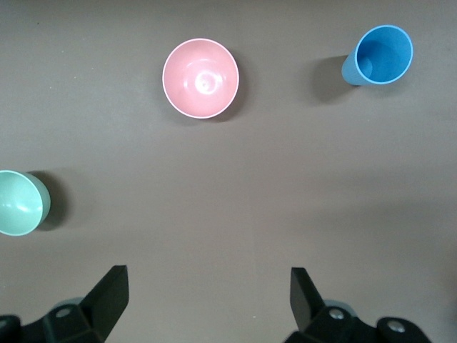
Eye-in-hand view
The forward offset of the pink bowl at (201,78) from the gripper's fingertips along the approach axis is 15.2 in.
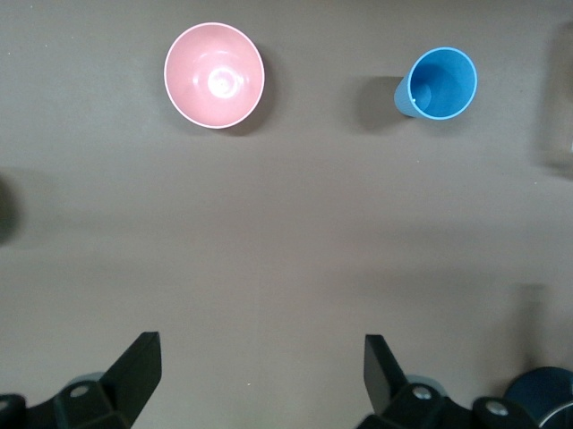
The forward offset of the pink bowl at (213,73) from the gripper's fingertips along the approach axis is 14.5 in.
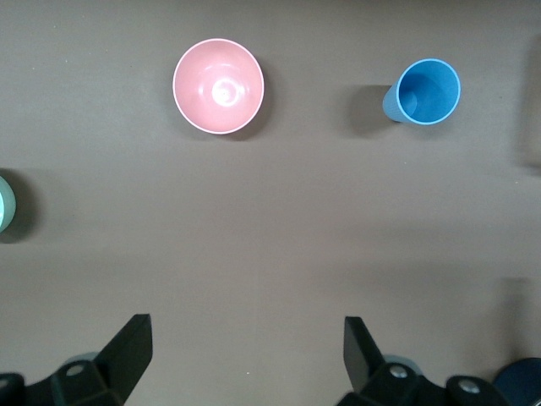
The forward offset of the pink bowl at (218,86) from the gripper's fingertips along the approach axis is 15.1 in.
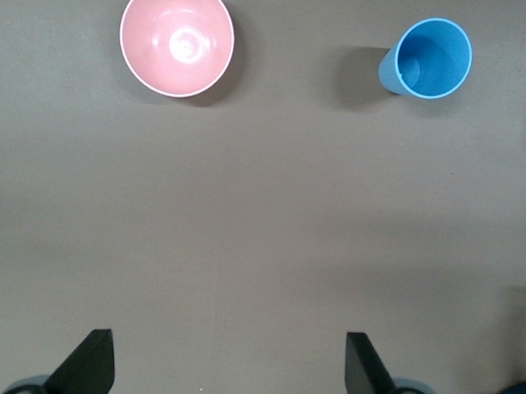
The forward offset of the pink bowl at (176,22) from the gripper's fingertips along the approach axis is 14.4 in.
